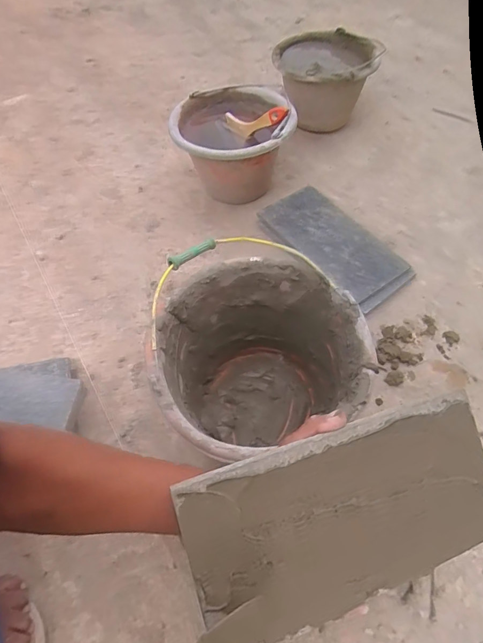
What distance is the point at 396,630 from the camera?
1.633ft

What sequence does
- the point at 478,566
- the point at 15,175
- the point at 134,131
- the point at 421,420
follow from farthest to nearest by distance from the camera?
1. the point at 134,131
2. the point at 15,175
3. the point at 478,566
4. the point at 421,420

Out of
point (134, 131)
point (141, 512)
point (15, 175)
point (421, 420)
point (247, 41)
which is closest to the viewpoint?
point (141, 512)

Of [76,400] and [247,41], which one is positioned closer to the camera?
[76,400]

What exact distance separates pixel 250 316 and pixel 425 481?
34.5cm

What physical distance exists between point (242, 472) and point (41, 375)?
39.4cm

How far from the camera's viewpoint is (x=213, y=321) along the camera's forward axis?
24.49 inches

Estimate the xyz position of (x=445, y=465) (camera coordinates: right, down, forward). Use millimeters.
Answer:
(196, 139, 391)

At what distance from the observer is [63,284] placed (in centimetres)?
81.5

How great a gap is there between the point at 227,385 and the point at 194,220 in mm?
402

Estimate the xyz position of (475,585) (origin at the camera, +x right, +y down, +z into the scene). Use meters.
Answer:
(0.301, 0.339, 0.522)

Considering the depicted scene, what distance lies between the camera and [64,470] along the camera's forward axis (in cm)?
33.9

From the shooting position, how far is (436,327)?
731 millimetres

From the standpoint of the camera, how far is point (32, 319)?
77.0 centimetres

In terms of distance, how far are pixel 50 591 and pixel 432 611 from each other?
48.5cm

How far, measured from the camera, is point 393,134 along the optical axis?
106.3 cm

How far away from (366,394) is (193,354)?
0.885ft

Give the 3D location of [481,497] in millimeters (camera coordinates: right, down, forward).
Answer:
(234, 172, 396)

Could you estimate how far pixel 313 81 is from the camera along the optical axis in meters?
0.91

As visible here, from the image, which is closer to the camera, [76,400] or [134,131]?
[76,400]

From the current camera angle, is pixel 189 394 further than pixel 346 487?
Yes

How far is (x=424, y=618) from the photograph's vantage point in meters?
0.50

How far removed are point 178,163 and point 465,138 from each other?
0.74m
